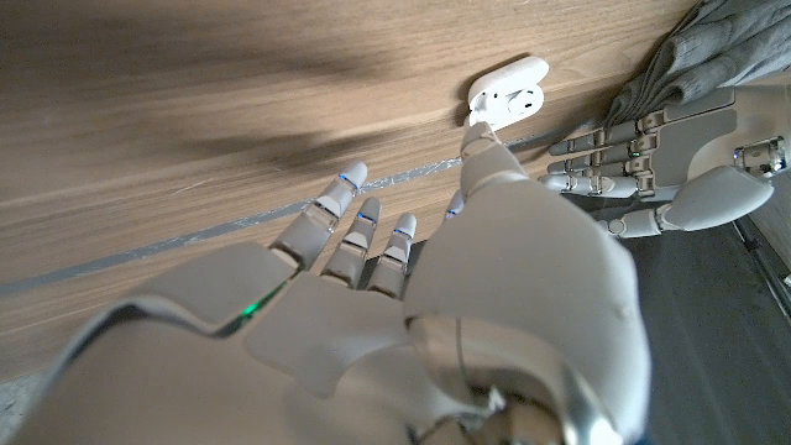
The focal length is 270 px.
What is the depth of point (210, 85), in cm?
13.8
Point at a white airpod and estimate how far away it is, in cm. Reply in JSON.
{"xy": [507, 94], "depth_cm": 20.0}
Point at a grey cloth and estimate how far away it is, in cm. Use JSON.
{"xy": [726, 47], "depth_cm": 24.1}
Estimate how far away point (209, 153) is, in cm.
17.5
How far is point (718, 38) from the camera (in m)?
0.233
